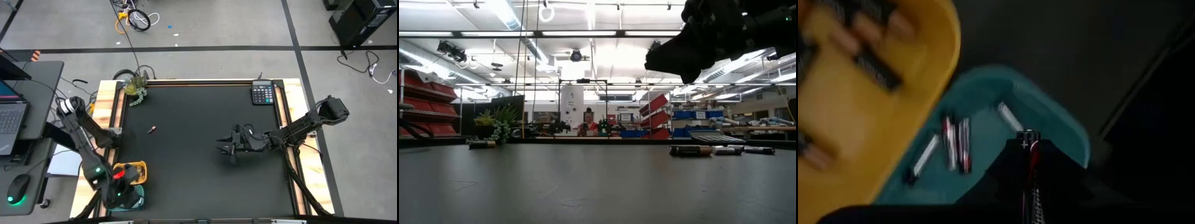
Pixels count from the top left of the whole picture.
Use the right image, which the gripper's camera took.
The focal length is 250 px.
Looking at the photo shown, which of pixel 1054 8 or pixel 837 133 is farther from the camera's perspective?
pixel 1054 8

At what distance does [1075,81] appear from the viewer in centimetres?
23.7

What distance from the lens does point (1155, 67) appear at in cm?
26.5

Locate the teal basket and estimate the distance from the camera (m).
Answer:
(1063, 121), 0.171 m

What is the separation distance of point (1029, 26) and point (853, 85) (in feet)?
0.460

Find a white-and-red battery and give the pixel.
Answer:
[1030, 187]

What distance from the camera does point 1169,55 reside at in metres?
0.270

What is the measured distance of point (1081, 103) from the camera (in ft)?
0.806

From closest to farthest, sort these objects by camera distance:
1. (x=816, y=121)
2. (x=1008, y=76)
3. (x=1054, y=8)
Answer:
(x=1008, y=76) → (x=816, y=121) → (x=1054, y=8)

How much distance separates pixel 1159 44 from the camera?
25.9 centimetres

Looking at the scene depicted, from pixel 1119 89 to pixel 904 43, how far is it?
0.689 feet

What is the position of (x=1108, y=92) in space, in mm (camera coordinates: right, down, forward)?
(115, -20, 254)

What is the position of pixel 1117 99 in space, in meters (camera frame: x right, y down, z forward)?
(0.127, -0.013, 0.260)

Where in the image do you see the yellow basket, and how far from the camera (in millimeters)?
(920, 44), 171 millimeters

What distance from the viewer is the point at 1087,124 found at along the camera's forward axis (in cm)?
25.4

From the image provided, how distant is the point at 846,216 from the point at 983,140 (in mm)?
187

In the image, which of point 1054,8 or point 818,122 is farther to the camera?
point 1054,8

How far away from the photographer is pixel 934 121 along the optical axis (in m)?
0.196

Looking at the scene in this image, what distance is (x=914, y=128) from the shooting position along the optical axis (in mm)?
141
